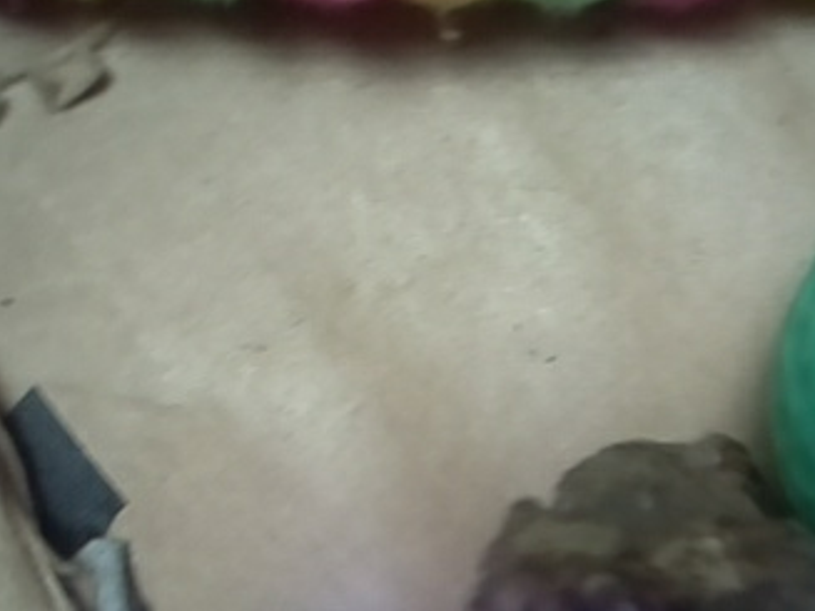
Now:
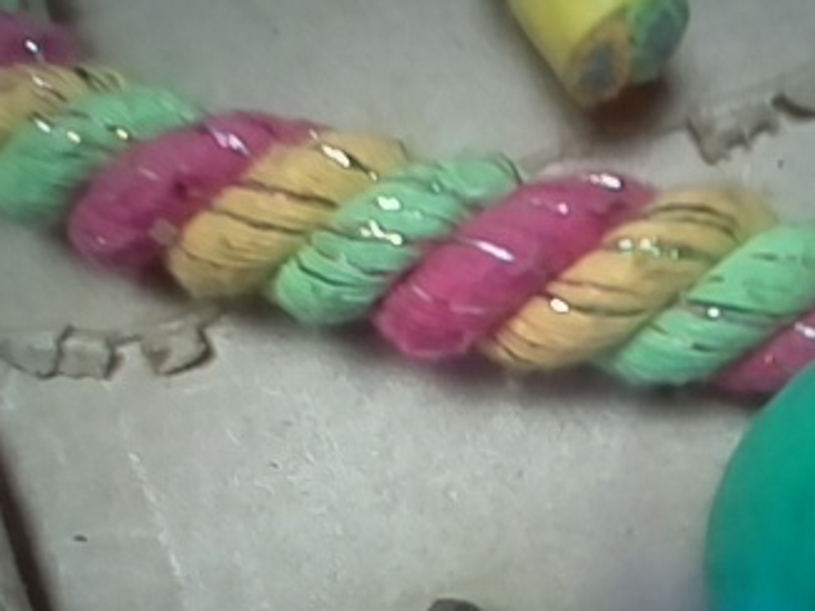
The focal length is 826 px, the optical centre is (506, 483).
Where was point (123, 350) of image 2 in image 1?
[8, 94]
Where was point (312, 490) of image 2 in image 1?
[256, 197]
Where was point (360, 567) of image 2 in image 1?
[324, 267]
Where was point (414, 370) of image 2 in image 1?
[337, 53]
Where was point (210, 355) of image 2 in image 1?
[109, 78]
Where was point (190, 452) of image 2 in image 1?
[111, 184]
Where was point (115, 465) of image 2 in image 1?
[29, 215]
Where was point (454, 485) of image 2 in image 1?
[406, 164]
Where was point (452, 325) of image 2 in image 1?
out of view
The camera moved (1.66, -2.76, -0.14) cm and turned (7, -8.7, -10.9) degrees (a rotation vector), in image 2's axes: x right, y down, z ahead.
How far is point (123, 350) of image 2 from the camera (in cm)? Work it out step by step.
Match in image 1: (8, 94)
Lens distortion: too large to triangulate
Depth ≈ 11.5 cm
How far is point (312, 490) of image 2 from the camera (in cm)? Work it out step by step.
Match in image 1: (256, 197)
Lens distortion: small
Corrected for the turn = (256, 197) rotated by (-7, 8.7, 10.9) degrees = (439, 284)
Parallax in y = 284 − 490 = -206 px
Pixels from centre = 284 − 483 = -199 px
Depth = (focal length × move down − pixels from centre × move ahead) / parallax = (826 × (-2.76) − (-199) × (-0.14)) / (-206) = (-2279.76 − 27.86) / (-206) = -2307.62 / (-206) = 11.2 cm
